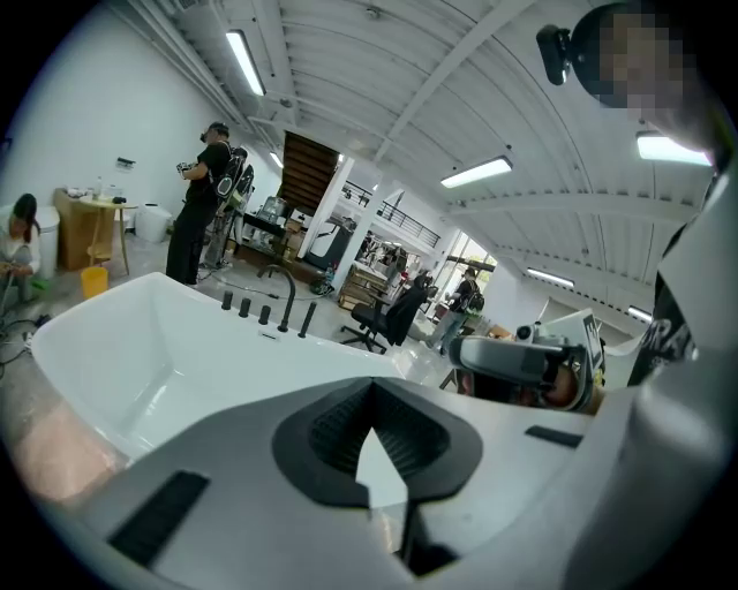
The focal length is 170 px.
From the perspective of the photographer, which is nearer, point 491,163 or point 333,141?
point 491,163

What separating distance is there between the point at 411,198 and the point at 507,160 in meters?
3.876

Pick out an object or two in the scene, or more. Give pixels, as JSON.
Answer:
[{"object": "tub", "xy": [151, 345]}]

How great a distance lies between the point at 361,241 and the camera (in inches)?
120.70

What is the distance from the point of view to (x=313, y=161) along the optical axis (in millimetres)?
3047

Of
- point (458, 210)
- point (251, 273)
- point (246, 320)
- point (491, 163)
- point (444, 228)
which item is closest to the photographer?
point (246, 320)

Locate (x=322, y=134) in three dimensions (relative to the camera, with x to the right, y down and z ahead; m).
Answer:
(-0.770, -2.611, 2.216)

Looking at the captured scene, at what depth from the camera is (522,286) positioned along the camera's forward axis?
3864 mm

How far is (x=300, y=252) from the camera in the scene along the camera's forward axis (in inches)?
120.15

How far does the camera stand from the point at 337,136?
88.89 inches

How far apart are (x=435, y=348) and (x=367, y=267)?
1943 millimetres

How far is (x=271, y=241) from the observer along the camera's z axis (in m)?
2.807

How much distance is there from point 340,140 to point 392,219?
272.9 cm

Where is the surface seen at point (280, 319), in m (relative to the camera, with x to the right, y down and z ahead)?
(-0.920, 0.283, 1.686)

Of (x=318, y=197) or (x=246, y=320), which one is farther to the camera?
(x=318, y=197)

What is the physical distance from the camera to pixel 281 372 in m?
0.581

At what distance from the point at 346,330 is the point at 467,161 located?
2.684 meters

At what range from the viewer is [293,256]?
3.000 m
